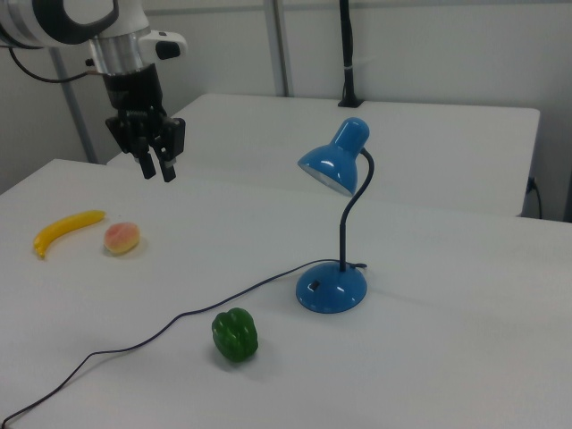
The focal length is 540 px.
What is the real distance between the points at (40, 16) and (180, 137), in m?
0.251
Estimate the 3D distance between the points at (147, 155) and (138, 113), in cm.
8.5
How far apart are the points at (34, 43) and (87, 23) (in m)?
0.078
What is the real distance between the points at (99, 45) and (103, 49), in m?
0.007
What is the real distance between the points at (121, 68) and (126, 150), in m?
0.154
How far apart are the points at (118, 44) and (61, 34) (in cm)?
9.3
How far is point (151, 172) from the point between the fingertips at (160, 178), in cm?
2.0
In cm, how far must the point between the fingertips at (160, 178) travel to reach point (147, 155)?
4.0
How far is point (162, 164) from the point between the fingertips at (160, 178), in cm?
4.2
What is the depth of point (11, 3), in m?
0.623
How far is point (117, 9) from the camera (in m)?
0.691
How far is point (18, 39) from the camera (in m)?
0.665
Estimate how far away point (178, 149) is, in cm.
81.7
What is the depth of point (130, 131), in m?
0.814
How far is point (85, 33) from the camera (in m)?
0.650
